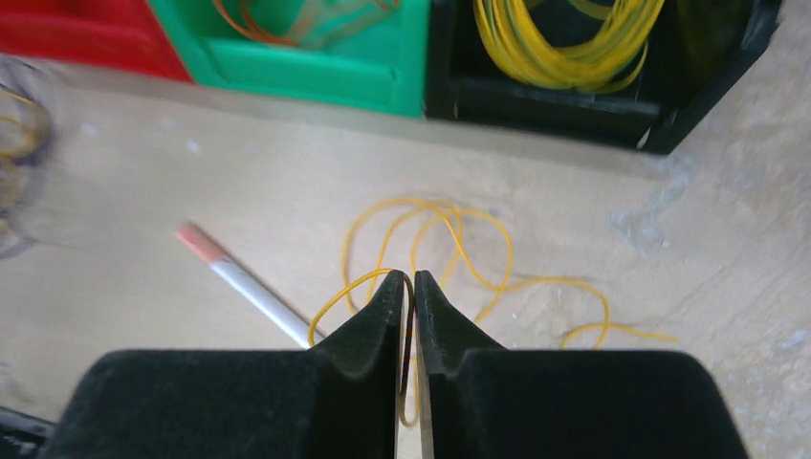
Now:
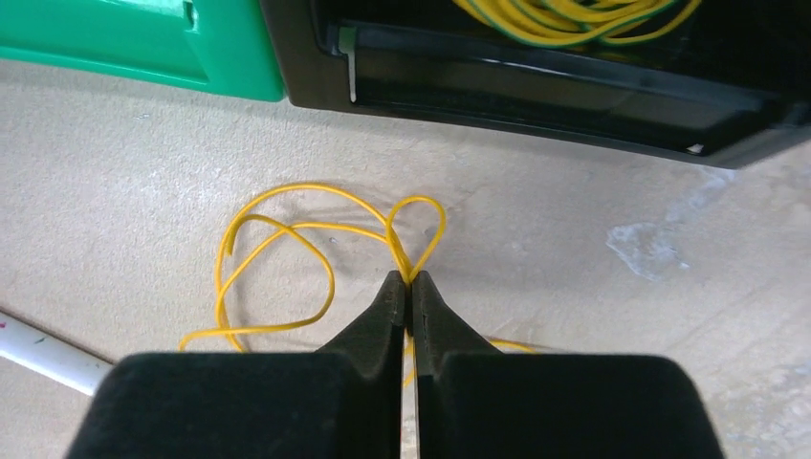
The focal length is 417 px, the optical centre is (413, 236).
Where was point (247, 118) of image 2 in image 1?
[392, 140]
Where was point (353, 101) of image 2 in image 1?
[456, 118]
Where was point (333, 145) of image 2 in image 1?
[437, 157]
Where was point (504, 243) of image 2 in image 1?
[538, 222]
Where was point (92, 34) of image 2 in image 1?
[348, 87]
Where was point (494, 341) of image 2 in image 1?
[532, 301]
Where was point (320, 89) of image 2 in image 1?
[442, 110]
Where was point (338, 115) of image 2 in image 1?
[441, 139]
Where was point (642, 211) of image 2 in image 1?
[629, 203]
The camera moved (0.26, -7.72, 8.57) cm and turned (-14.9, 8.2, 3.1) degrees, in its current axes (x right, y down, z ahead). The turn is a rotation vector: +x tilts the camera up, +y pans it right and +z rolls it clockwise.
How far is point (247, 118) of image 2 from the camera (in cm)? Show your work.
Same point in image 1: (392, 140)
Lens distortion: small
Corrected for the turn = (392, 140) rotated by (14.9, -8.2, -3.1) degrees = (317, 15)
Parallax in y = 15 - 118 = -103 px
Pixels from centre = 15 - 236 = -221 px
Depth = (focal length * move down - pixels from centre * move ahead) / parallax = (417 * (-7.72) - (-221) * 8.57) / (-103) = (-3219.24 - (-1893.97)) / (-103) = -1325.27 / (-103) = 12.9 cm
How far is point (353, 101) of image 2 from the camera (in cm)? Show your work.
Same point in image 1: (456, 118)
Lens distortion: small
Corrected for the turn = (456, 118) rotated by (14.9, -8.2, -3.1) degrees = (387, -12)
Parallax in y = -12 - 101 = -113 px
Pixels from centre = -12 - 236 = -248 px
Depth = (focal length * move down - pixels from centre * move ahead) / parallax = (417 * (-7.72) - (-248) * 8.57) / (-113) = (-3219.24 - (-2125.36)) / (-113) = -1093.88 / (-113) = 9.7 cm
